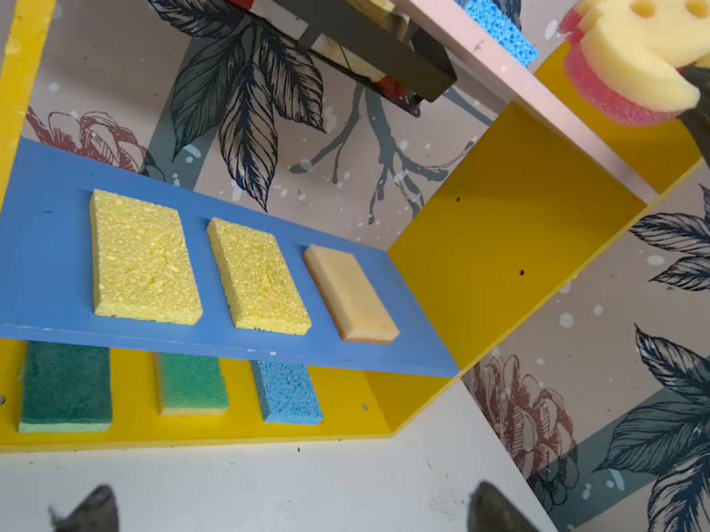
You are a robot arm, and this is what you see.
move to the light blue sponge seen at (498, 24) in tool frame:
12.4 cm to the right, 8.4 cm up and 22.8 cm forward.
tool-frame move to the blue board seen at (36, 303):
16.5 cm to the left, 6.7 cm down and 17.7 cm forward.
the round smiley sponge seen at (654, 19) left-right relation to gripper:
Right.
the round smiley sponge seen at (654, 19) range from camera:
28.3 cm.
